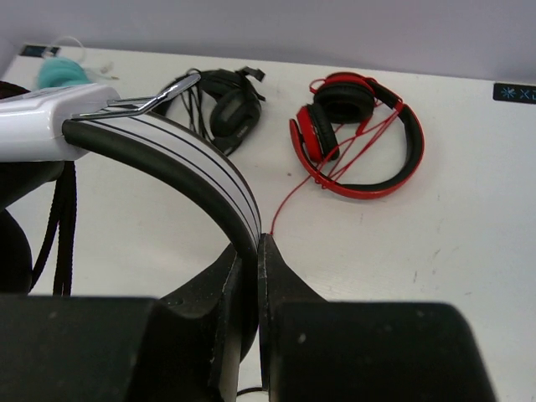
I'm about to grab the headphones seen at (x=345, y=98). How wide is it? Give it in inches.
6.7 inches

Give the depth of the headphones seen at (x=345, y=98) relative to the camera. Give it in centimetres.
45.1 centimetres

